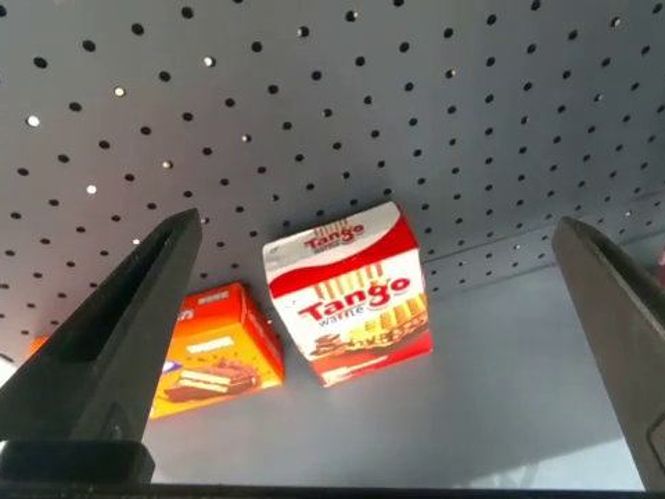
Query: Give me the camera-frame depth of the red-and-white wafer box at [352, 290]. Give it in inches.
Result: 11.9 in
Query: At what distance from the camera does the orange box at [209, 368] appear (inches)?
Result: 14.1 in
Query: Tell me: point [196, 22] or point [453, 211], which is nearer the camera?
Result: point [196, 22]
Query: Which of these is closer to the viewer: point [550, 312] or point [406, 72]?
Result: point [406, 72]
